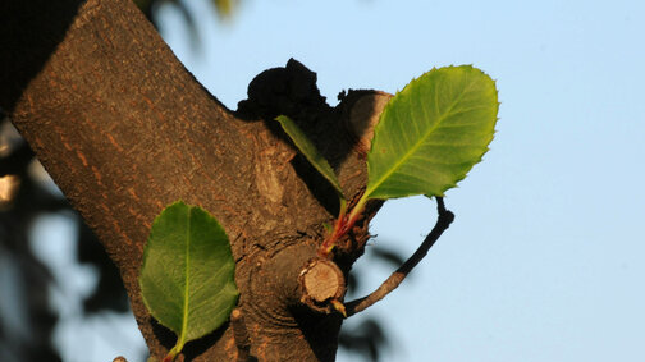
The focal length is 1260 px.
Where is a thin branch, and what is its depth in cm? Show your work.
Position in the image: (406, 265)
Edges: (351, 315), (452, 212)
Size in the image = sqrt((452 - 351)**2 + (315 - 212)**2) = 144 px
Physical size ~ 4.9 cm
Depth = focal length * physical size / size in the image = 1260 * 4.9 / 144 = 42.9 cm
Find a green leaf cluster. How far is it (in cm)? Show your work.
Position in the image: (417, 140)
Edges: (320, 250), (494, 91)
Size in the image = sqrt((494 - 320)**2 + (250 - 91)**2) = 236 px
Physical size ~ 7.7 cm
Depth = focal length * physical size / size in the image = 1260 * 7.7 / 236 = 41.1 cm
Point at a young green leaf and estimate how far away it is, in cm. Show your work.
Position in the image: (188, 273)
Edges: (181, 351), (182, 201)
Size in the image = sqrt((182 - 181)**2 + (351 - 201)**2) = 150 px
Physical size ~ 4.7 cm
Depth = focal length * physical size / size in the image = 1260 * 4.7 / 150 = 39.5 cm
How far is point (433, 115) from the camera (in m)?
0.411
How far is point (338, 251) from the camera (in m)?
0.418
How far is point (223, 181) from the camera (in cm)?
41.7
